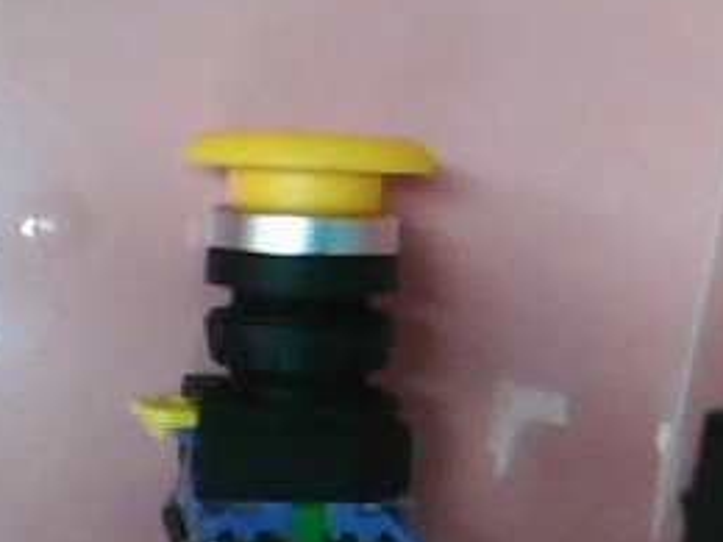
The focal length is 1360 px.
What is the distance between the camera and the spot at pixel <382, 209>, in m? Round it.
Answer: Roughly 0.20 meters.
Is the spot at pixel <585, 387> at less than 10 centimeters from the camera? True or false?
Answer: False.
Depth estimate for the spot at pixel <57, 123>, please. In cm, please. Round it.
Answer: Roughly 22 centimeters.
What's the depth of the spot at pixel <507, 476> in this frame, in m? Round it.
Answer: Roughly 0.23 meters.
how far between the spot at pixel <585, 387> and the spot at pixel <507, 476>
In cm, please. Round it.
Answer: Roughly 2 centimeters.
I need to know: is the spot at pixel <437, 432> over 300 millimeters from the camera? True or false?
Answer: False.
